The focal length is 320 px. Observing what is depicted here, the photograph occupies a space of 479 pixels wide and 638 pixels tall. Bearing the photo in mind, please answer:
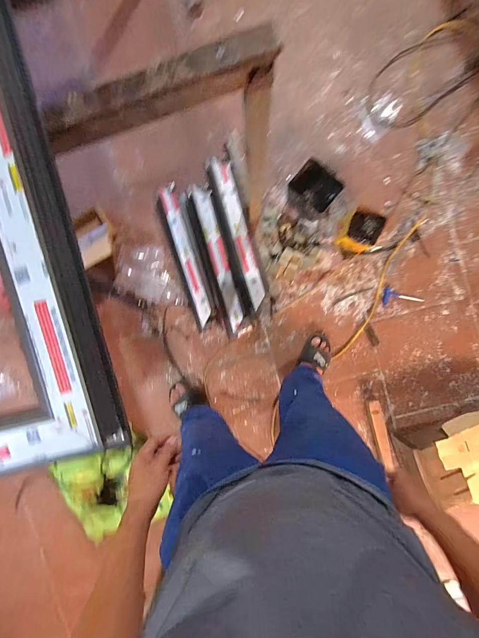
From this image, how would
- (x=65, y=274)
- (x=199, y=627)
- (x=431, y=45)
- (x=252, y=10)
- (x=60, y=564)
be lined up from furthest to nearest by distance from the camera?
(x=60, y=564), (x=252, y=10), (x=431, y=45), (x=65, y=274), (x=199, y=627)

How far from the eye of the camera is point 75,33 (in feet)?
4.24

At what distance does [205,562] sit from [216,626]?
0.08 meters

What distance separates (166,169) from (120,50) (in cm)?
57.3

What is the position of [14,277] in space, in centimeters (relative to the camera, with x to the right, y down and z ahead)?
(-28.5, -5.2, 40.1)

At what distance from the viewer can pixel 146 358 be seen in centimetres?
131.2

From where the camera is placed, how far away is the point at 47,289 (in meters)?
0.40

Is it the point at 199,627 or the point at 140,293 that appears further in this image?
the point at 140,293

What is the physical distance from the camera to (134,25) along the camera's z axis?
4.347ft

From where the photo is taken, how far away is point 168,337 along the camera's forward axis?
4.250 ft

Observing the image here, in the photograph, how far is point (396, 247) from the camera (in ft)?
3.98

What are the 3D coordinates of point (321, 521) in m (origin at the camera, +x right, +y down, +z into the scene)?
(0.084, 0.208, 0.324)

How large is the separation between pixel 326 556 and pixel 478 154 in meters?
1.45

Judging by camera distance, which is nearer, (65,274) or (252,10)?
(65,274)

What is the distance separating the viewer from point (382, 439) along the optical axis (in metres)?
1.21

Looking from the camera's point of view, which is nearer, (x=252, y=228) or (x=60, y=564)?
(x=252, y=228)

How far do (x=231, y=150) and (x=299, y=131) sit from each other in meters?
0.27

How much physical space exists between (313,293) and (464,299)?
0.57 meters

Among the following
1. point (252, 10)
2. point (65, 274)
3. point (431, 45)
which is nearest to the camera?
point (65, 274)

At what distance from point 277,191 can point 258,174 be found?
0.10m

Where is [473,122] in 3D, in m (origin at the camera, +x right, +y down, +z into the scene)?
(0.856, -0.720, 1.159)

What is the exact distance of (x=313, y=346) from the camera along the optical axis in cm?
122.4

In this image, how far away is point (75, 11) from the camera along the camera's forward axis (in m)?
1.26
